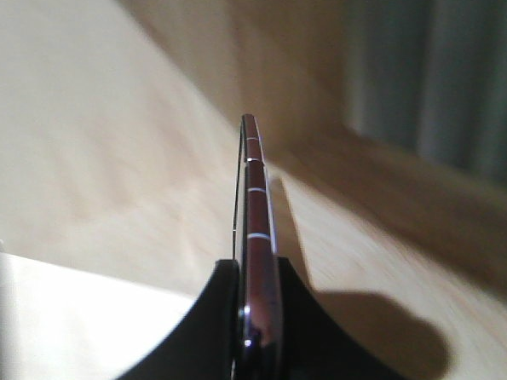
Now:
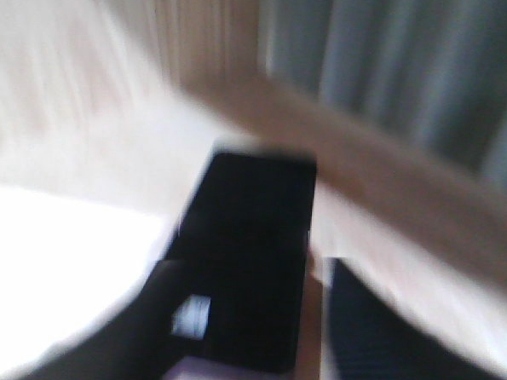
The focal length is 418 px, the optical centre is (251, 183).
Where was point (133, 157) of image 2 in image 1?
[208, 226]
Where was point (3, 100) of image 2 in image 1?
[84, 172]
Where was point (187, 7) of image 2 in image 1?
[266, 69]
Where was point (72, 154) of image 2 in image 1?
[148, 225]
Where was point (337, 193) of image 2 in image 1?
[452, 268]
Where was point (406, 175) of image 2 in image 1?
out of view
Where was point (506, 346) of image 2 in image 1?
out of view
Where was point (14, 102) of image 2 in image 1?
[95, 174]
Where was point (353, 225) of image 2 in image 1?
[479, 311]
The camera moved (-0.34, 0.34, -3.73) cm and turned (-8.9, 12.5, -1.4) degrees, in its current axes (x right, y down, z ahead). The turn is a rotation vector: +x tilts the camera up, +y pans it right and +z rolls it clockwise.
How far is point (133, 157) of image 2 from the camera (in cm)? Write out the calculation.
Same point in image 1: (208, 226)
Lens distortion: small
Corrected for the turn = (208, 226) rotated by (8.9, -12.5, 1.4) degrees = (112, 159)
Disparity in x = 112 - 133 = -21 px
Pixels from centre = 112 - 251 = -139 px
Depth = (focal length × move right - pixels from centre × move ahead) / disparity = (418 × (-0.34) - (-139) × (-3.73)) / (-21) = (-142.12 - 518.47) / (-21) = -660.59 / (-21) = 31.5 cm
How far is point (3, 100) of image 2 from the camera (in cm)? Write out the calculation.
Same point in image 1: (84, 172)
Lens distortion: small
Corrected for the turn = (84, 172) rotated by (8.9, -12.5, 1.4) degrees = (-37, 94)
Disparity in x = -37 - 3 = -40 px
Pixels from centre = -37 - 251 = -288 px
Depth = (focal length × move right - pixels from centre × move ahead) / disparity = (418 × (-0.34) - (-288) × (-3.73)) / (-40) = (-142.12 - 1074.24) / (-40) = -1216.36 / (-40) = 30.4 cm
